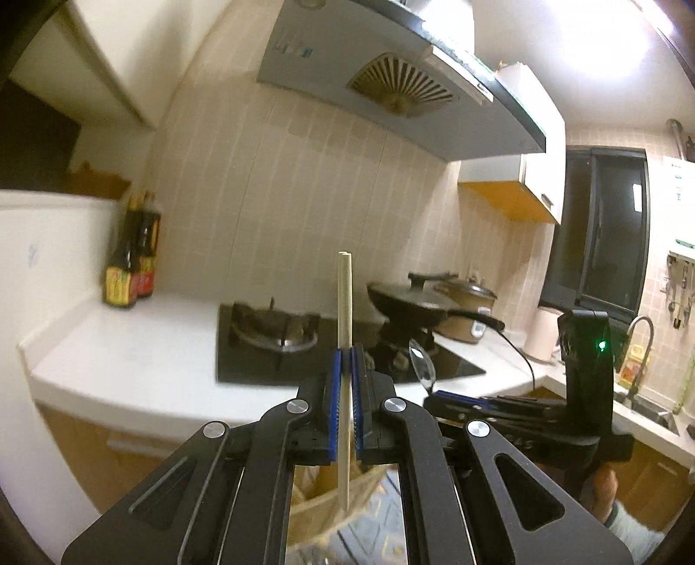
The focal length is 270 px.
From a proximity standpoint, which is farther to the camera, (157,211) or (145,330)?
(157,211)

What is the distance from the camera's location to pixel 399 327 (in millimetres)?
804

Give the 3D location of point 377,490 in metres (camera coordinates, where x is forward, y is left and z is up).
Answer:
(0.354, -0.051, -0.339)

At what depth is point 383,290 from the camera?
773mm

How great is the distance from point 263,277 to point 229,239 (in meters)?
0.177

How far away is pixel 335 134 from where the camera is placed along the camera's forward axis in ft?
2.785

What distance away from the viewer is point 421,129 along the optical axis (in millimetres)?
868

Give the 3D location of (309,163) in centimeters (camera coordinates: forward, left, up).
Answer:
(84.4, 12.9, 42.9)

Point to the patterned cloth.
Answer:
(369,526)

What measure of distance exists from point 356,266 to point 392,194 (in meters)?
0.327

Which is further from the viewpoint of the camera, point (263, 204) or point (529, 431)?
point (263, 204)

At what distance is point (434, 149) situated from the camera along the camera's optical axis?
1006 mm

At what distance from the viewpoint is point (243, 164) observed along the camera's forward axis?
0.752m

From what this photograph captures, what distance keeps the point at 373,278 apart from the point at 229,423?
832 millimetres

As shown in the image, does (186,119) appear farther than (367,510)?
Yes

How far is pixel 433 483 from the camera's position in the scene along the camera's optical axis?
0.152 ft

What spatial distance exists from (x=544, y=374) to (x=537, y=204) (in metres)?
0.761

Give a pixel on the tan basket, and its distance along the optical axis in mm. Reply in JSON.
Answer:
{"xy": [329, 513], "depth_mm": 224}

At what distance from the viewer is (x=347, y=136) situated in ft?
2.851
